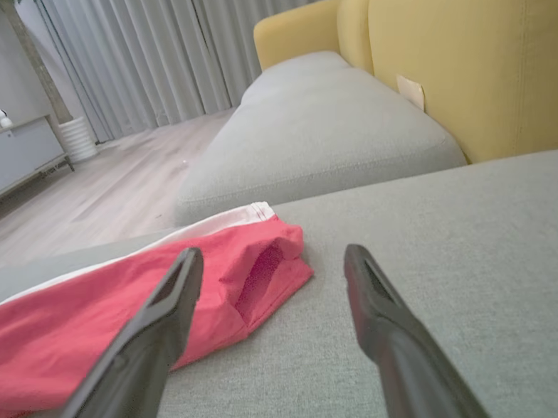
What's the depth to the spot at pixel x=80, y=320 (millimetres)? Close to 260 millimetres.
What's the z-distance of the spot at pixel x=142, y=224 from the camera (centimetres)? I'd estimate 150.0 centimetres.
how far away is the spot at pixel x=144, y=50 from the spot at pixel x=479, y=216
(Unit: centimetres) I get 388.8 centimetres.
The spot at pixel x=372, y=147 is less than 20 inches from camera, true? no
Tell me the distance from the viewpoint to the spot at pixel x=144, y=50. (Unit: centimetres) Around 352.2 centimetres.
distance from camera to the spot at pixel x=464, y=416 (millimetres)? The depth is 59 millimetres.
